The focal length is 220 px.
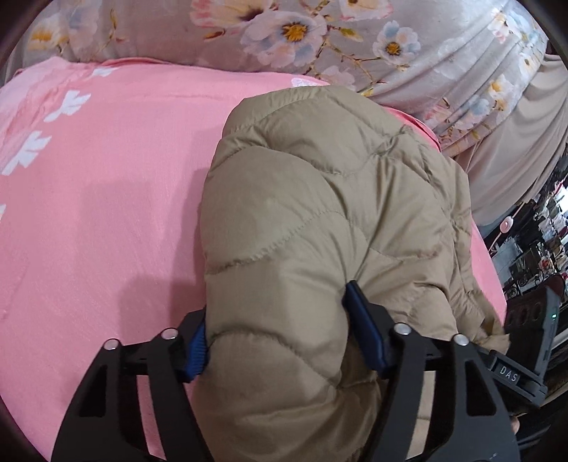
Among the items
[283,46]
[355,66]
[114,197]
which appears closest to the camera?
[114,197]

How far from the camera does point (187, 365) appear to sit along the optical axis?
0.061 m

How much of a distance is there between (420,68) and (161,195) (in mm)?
801

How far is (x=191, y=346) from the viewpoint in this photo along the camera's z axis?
0.228 feet

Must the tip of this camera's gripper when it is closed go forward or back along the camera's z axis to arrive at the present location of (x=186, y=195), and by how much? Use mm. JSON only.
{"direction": "forward", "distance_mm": 78}

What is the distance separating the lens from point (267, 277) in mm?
90

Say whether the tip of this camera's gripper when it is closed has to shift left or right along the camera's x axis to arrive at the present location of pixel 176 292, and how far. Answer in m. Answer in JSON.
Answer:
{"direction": "left", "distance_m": 0.084}

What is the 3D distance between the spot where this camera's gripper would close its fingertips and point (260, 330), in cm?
5.5

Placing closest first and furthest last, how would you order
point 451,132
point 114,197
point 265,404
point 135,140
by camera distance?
1. point 265,404
2. point 114,197
3. point 135,140
4. point 451,132

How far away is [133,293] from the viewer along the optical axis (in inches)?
5.39

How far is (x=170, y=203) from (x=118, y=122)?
209 millimetres

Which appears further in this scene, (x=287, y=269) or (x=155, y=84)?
(x=155, y=84)

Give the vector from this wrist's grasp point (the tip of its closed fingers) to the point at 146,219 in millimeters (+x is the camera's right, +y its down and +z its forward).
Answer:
(-129, -45, 46)

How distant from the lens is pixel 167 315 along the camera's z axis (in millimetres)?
139

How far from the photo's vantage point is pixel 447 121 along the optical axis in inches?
23.30

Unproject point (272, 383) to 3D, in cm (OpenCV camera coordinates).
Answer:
(-0.4, 5.6, 6.5)

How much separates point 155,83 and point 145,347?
473 millimetres

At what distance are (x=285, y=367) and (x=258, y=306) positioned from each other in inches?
1.04

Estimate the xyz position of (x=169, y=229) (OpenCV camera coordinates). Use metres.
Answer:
(-0.104, -0.001, 0.180)

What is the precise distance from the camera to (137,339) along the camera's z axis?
119mm

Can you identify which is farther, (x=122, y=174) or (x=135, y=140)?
(x=135, y=140)

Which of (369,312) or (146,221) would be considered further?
(146,221)

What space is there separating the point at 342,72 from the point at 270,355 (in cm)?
71.6

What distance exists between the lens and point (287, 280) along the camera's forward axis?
0.292ft

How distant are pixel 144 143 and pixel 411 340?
32.8cm

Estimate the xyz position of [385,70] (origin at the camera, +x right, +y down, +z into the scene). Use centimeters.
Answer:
(32.1, -50.5, 49.4)

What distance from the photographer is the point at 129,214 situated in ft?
0.563
